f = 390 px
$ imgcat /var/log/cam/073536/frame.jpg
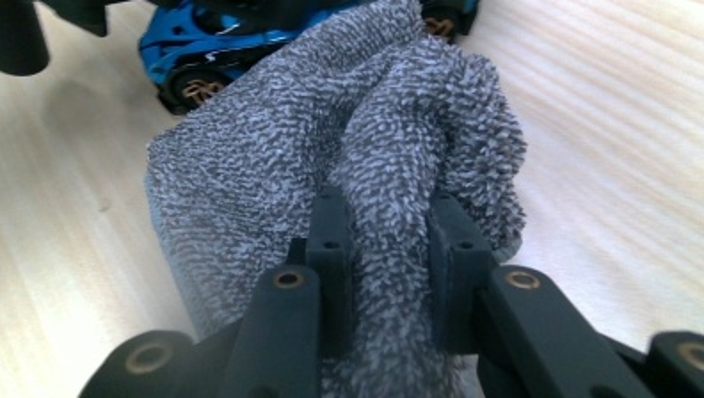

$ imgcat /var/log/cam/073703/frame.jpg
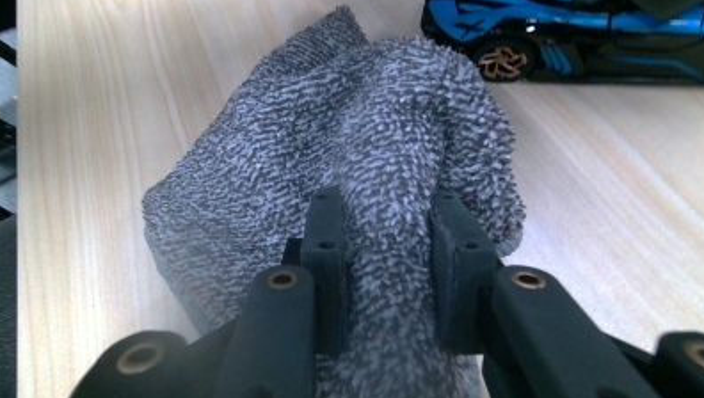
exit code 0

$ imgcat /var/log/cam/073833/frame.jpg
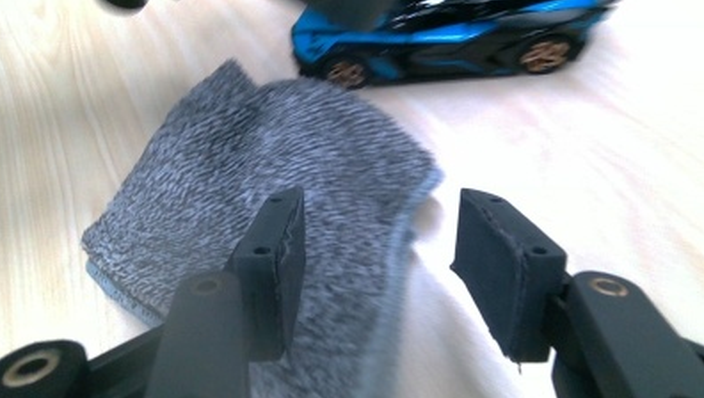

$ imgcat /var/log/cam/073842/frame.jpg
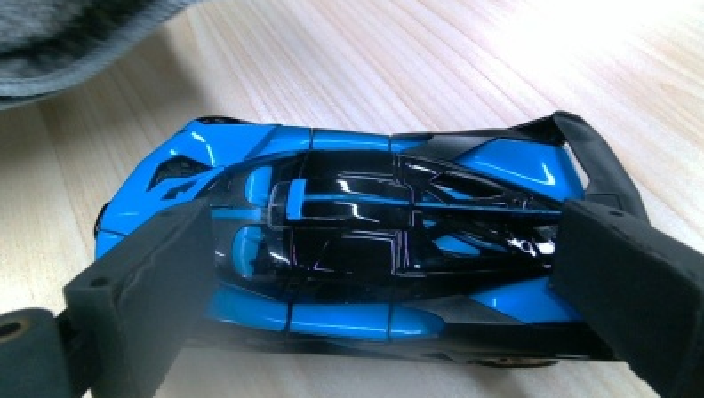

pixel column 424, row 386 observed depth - 10.9 cm
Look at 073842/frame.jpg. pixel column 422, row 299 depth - 9.2 cm
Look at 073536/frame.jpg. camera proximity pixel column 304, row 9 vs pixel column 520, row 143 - pixel column 520, row 143
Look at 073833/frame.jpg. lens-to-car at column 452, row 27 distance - 16.8 cm
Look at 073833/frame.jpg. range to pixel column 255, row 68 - 22.0 cm
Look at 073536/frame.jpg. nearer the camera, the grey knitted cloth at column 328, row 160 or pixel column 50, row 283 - the grey knitted cloth at column 328, row 160
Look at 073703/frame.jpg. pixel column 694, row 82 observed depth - 13.2 cm
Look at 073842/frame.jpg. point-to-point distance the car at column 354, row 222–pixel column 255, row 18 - 14.2 cm
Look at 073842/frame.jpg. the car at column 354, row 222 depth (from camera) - 9.4 cm
